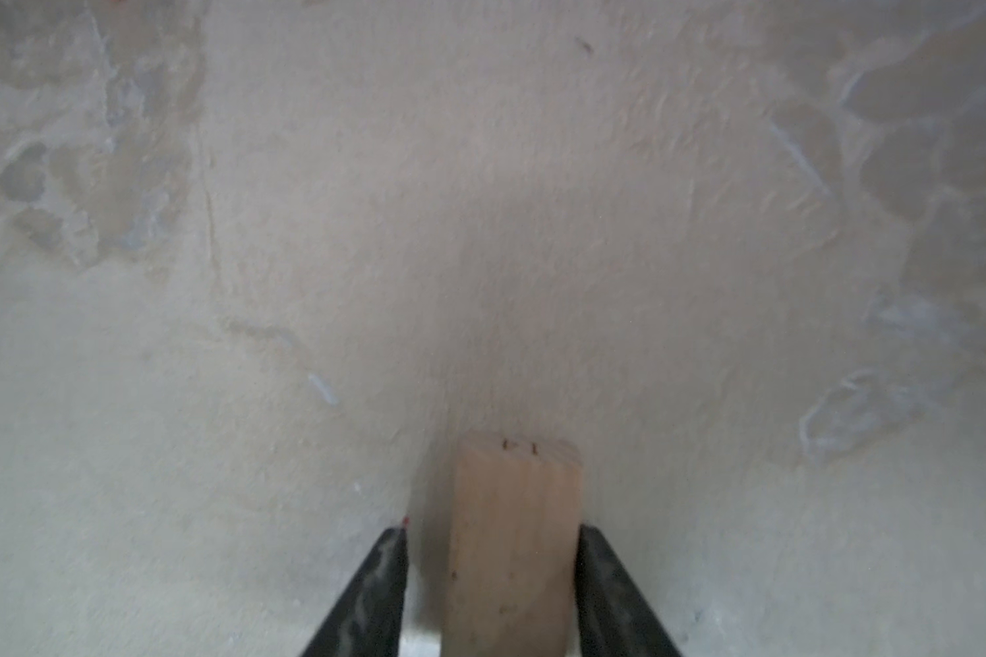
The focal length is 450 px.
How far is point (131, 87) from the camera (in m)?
0.106
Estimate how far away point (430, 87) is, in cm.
10.0
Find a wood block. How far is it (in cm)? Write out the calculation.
Location: (519, 482)
Edge pixels: (450, 570), (572, 580)
Size in the image = √((572 − 450)² + (580 − 570)²) = 122 px
True size ≈ 2.4 cm
Distance = focal length × true size ÷ size in the image = 450 × 2.4 ÷ 122 = 8.9 cm
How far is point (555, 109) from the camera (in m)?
0.098
